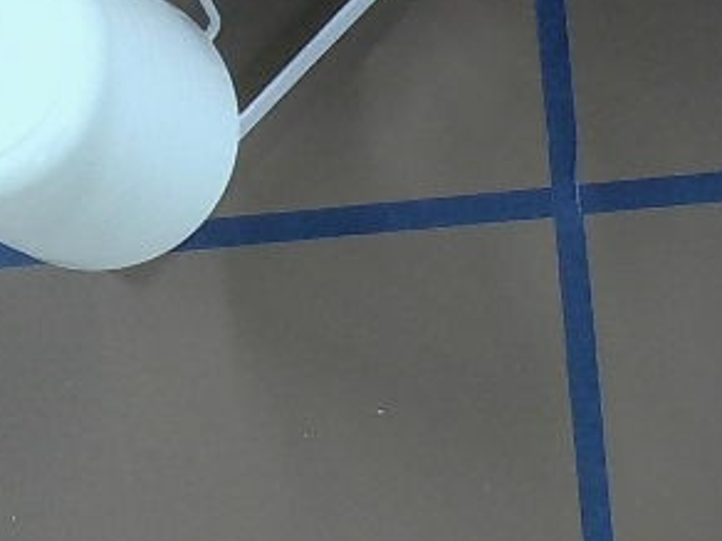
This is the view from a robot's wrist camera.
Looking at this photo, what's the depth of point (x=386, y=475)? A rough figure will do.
Around 15 inches.

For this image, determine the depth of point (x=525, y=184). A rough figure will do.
Around 15 inches.

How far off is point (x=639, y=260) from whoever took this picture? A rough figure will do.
Around 14 inches.

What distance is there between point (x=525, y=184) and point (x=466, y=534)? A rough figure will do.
Around 5 inches.

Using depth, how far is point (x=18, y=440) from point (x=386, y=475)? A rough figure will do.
Around 5 inches.

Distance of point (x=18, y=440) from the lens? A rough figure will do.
Around 15 inches.

